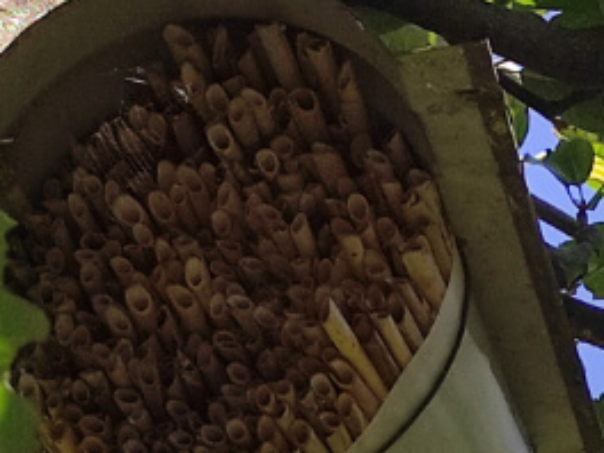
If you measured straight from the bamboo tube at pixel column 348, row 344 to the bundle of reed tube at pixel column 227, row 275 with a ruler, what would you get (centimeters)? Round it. 6
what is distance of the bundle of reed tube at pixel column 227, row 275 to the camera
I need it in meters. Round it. 0.80
